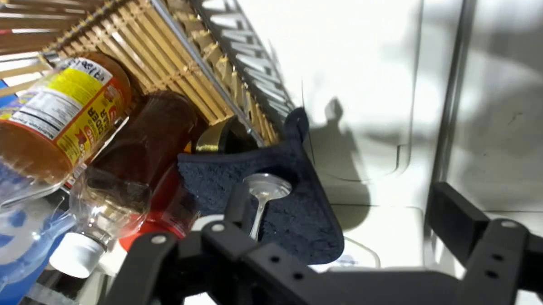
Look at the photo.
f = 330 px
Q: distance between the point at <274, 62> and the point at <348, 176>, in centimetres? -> ~16.9 centimetres
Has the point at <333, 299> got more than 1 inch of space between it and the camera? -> Yes.
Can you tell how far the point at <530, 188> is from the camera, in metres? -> I'd estimate 0.367 metres.
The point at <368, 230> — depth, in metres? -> Maybe 0.431 metres.
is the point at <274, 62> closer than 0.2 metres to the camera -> No.
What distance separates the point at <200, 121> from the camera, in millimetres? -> That's 370 millimetres.
